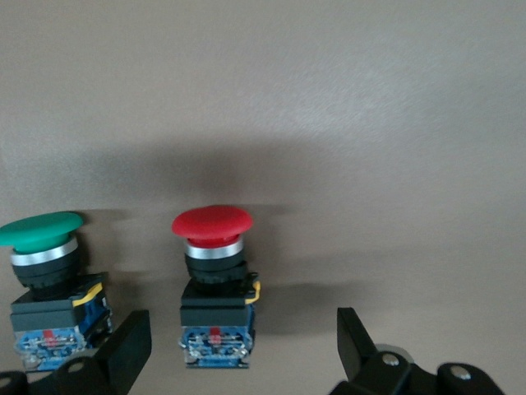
**Question:** please estimate depth for the red button near (212, 226)
[1] 32.2 centimetres
[2] 15.4 centimetres
**Answer:** 2

**Question:** Would you say the green-capped button near (37, 234) is less than 5.5 centimetres from the gripper's fingertips?
[1] No
[2] Yes
**Answer:** 1

**Question:** Which way must you shift to be aligned with the red button near (212, 226): left or right?
[1] left
[2] right
**Answer:** 1

**Question:** For pointing straight at the red button near (212, 226), is the needed shift up or down in the camera frame?
[1] up
[2] down
**Answer:** 1

